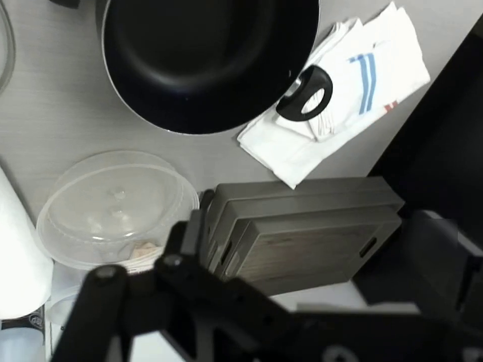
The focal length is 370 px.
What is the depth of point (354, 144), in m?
0.774
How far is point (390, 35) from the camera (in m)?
0.585
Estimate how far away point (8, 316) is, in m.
0.617
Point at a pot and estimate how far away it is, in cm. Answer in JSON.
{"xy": [205, 57], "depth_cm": 49.9}
